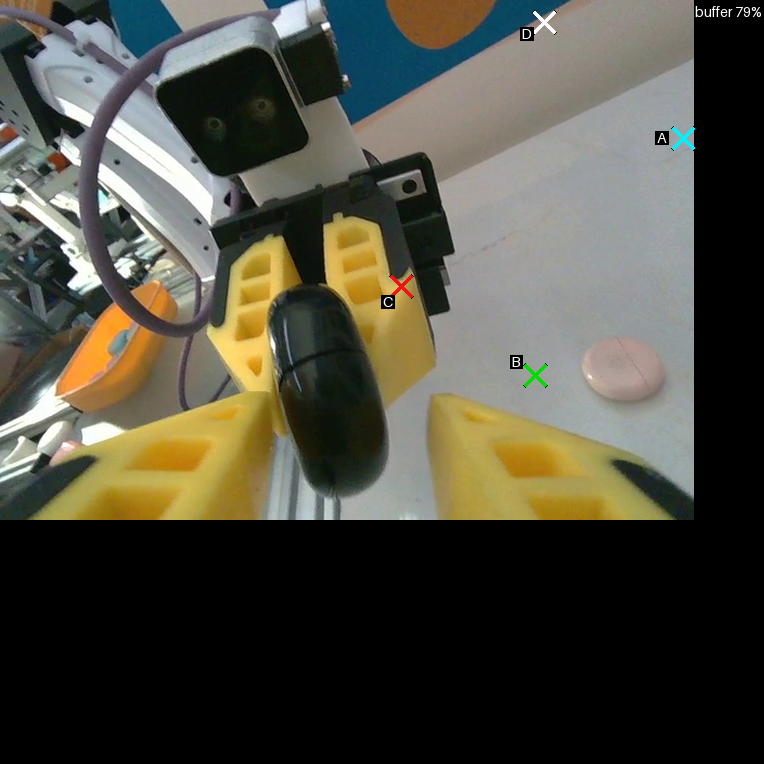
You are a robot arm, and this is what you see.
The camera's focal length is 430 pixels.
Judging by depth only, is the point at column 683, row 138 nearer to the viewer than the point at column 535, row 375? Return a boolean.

false

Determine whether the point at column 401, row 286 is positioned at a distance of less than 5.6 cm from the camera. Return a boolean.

false

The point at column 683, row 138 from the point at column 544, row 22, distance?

approx. 26.3 cm

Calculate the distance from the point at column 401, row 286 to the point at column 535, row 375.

approx. 28.7 cm

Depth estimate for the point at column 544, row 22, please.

approx. 60.1 cm

